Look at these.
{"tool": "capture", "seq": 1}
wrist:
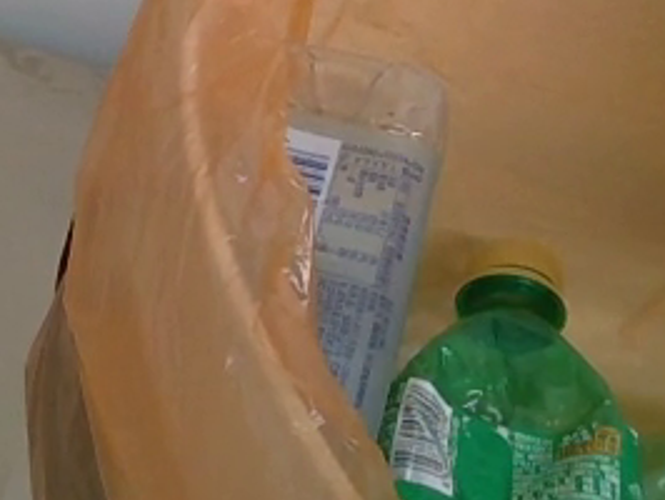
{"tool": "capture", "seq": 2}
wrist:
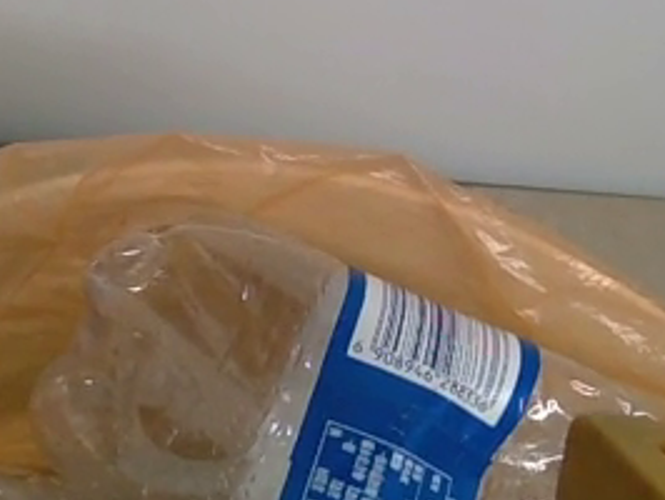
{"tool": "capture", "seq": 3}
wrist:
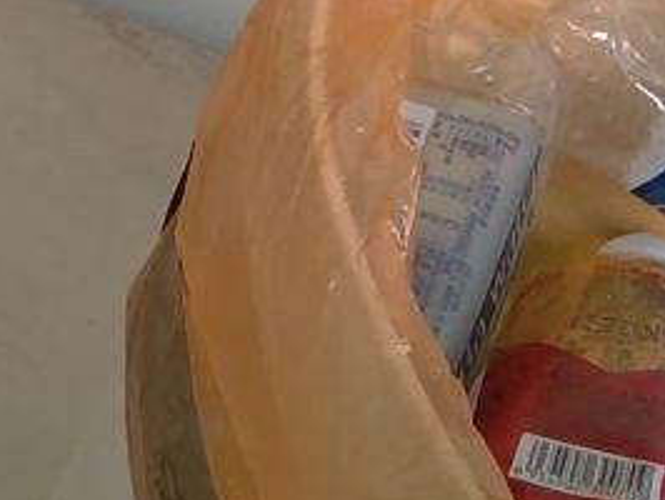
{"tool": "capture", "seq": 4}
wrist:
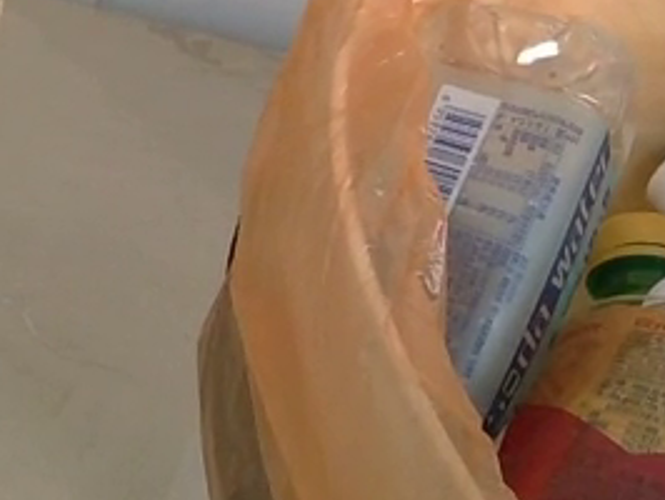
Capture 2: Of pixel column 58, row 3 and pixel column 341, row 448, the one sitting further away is pixel column 58, row 3.
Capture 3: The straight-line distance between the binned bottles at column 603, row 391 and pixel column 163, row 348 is 0.09 m.
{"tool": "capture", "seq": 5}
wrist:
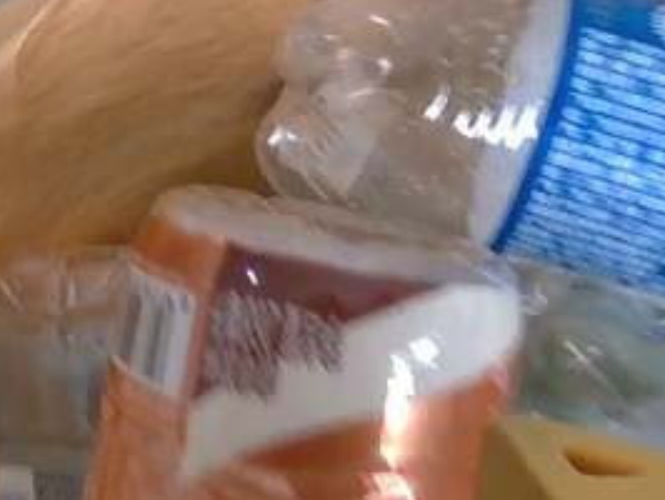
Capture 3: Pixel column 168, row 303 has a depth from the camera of 0.18 m.
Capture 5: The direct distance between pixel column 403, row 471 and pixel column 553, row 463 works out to 0.04 m.
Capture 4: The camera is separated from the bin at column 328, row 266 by 0.15 m.
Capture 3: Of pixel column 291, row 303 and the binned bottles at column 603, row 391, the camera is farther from the binned bottles at column 603, row 391.
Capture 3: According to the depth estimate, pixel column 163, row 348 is 0.18 m from the camera.
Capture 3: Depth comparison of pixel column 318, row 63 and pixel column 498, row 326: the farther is pixel column 498, row 326.
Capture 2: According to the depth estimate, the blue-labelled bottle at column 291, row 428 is 0.18 m from the camera.
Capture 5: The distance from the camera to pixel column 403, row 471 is 0.13 m.
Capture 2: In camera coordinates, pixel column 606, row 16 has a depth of 0.65 m.
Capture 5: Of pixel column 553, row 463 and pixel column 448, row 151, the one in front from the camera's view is pixel column 553, row 463.
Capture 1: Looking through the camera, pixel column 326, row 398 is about 0.12 m away.
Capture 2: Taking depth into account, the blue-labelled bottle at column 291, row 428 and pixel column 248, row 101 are 0.47 m apart.
